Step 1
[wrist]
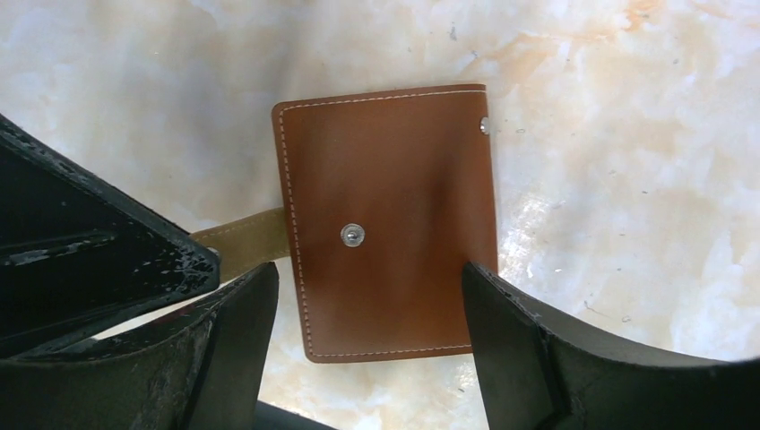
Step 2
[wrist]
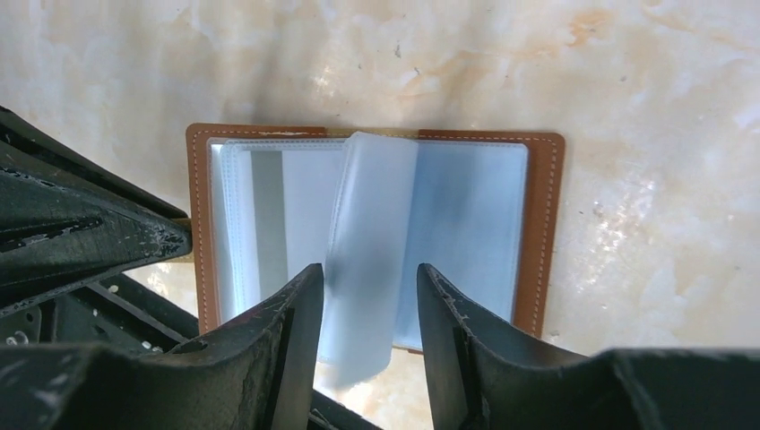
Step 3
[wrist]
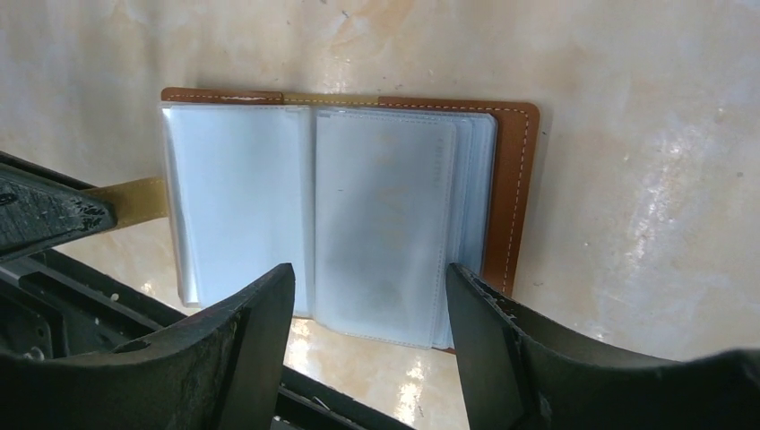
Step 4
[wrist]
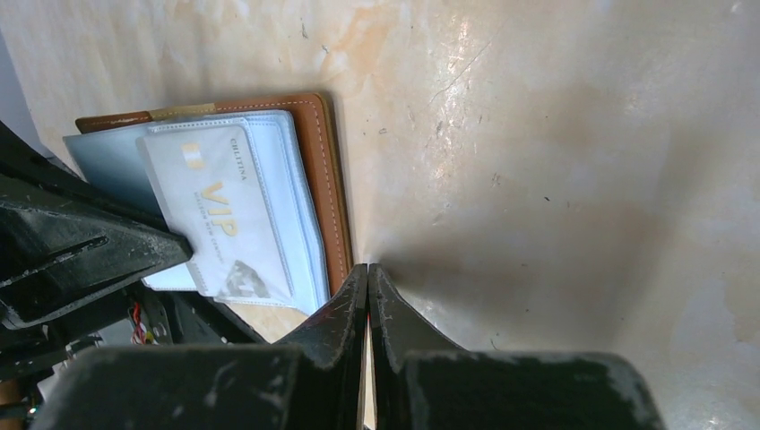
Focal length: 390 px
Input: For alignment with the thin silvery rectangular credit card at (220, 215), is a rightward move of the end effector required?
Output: No
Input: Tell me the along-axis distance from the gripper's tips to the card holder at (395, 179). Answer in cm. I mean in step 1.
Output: 2.4 centimetres
